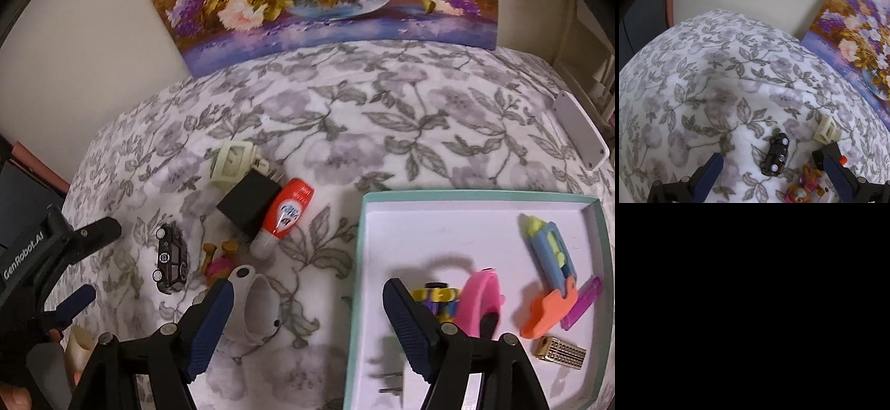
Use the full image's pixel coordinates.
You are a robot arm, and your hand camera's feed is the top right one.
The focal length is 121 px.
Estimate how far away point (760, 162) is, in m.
0.186
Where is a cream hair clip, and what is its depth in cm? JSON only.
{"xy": [826, 131], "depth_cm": 21.0}
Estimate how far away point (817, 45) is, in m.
0.333
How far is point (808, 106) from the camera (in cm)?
25.8
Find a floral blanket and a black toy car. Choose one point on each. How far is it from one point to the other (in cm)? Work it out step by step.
Floral blanket: at (692, 97), depth ≈ 19.1 cm
Black toy car: at (776, 155), depth ≈ 17.2 cm
Gap across the image ≈ 18.5 cm
Depth gap = 19.1 - 17.2 = 1.9 cm
Straight-line distance = √(gap across the image² + depth gap²) = √(18.5² + 1.9²) = 18.6 cm
